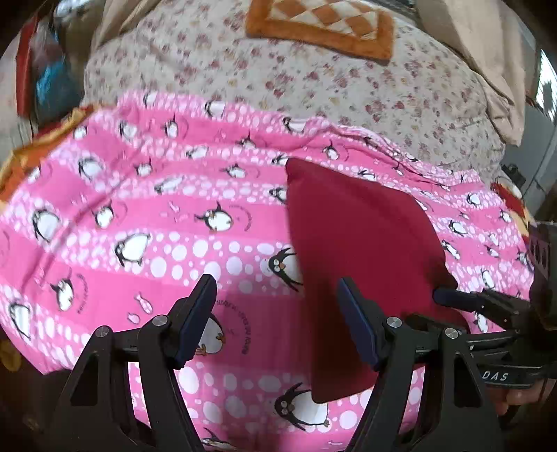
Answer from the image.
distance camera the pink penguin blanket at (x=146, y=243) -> 21.9 centimetres.
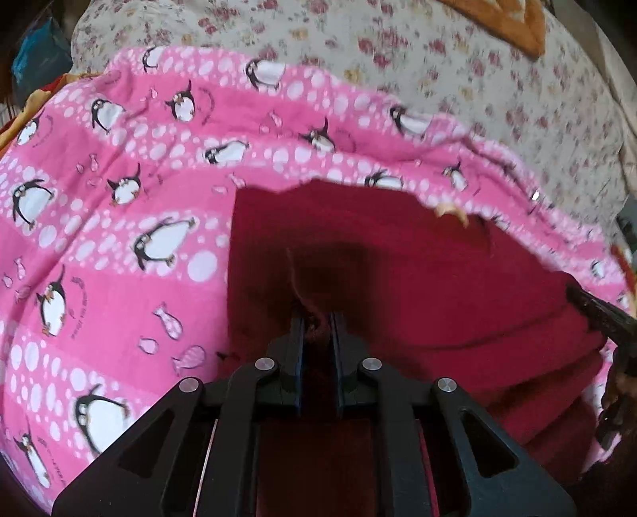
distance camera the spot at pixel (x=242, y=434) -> 4.8 centimetres.
